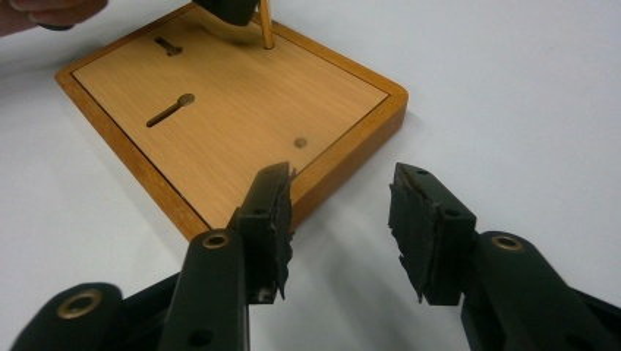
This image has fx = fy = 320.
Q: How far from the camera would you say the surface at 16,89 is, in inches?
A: Around 8.5 inches.
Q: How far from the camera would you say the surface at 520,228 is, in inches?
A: Around 5.2 inches.
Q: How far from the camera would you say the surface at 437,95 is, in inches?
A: Around 7.1 inches.
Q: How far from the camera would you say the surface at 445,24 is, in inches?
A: Around 8.6 inches.
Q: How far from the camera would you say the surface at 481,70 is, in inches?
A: Around 7.4 inches.
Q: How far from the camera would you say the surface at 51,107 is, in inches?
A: Around 8.0 inches.
